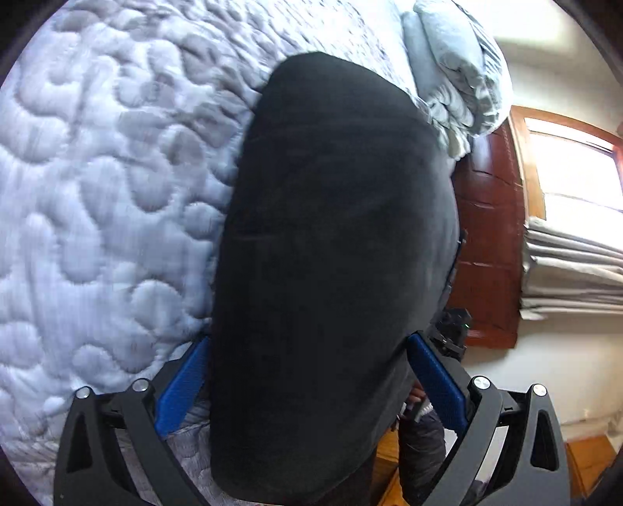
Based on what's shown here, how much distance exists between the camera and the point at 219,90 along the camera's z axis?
0.09 metres

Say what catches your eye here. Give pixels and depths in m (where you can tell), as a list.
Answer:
- folded grey duvet (456, 74)
- grey quilted cover (97, 202)
- dark wooden headboard (487, 241): 1.144 m

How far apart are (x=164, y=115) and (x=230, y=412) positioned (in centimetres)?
13.1

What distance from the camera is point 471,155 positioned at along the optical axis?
3.901 ft

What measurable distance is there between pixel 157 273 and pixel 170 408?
0.168ft

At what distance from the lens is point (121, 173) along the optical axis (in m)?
0.06

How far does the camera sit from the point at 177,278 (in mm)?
88

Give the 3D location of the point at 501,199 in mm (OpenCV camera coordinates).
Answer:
(1200, -410, 1109)

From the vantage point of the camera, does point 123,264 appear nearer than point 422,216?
Yes

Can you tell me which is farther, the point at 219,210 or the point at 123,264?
the point at 219,210

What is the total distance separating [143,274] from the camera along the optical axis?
0.07 m

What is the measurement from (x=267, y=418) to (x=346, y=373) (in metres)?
0.04

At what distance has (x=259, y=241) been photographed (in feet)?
0.30

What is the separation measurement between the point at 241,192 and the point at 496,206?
5.247 ft

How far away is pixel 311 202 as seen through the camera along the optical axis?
0.295 feet

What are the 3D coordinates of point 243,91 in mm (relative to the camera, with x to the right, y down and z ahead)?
(-38, -97, 106)

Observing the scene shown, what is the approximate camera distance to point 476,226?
1.18m

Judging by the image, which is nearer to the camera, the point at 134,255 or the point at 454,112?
the point at 134,255
